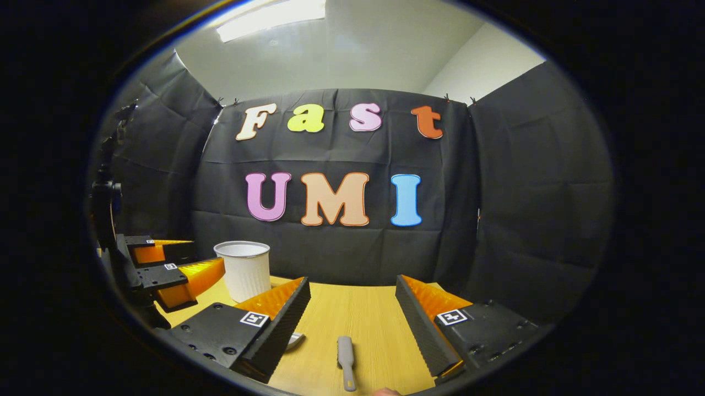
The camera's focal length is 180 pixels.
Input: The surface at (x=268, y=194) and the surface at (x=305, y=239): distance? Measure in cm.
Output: about 28.0 centimetres
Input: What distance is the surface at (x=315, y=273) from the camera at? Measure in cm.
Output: about 69.5 centimetres
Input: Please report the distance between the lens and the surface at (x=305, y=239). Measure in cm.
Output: about 70.3 centimetres
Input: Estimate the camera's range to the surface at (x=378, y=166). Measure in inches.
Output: about 28.4 inches
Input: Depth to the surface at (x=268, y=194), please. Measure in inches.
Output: about 28.4 inches
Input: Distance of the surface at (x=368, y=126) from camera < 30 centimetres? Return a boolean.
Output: false
